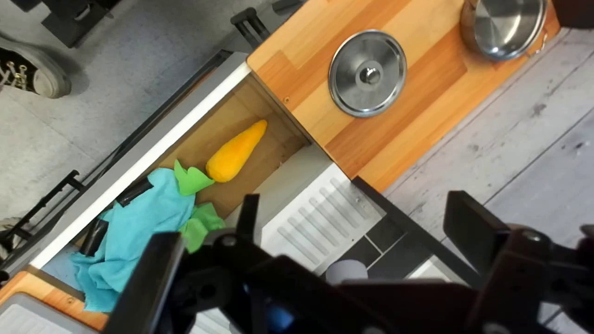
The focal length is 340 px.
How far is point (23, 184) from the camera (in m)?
0.880
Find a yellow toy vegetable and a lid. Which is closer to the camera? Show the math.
Yellow toy vegetable: pixel (225, 163), depth ≈ 44.5 cm
Lid: pixel (368, 66), depth ≈ 39.8 cm
Depths: 39.8 < 44.5
Answer: lid
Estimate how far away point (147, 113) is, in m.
0.896
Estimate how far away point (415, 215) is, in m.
0.405
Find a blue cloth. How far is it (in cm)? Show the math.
Location: (158, 211)
Edge pixels: (83, 291), (176, 180)
Size in the image = sqrt((176 - 83)^2 + (291 - 180)^2) = 145 px
Actual size ≈ 17.3 cm
Depth = focal length * actual size / size in the image = 340 * 17.3 / 145 = 40.6 cm
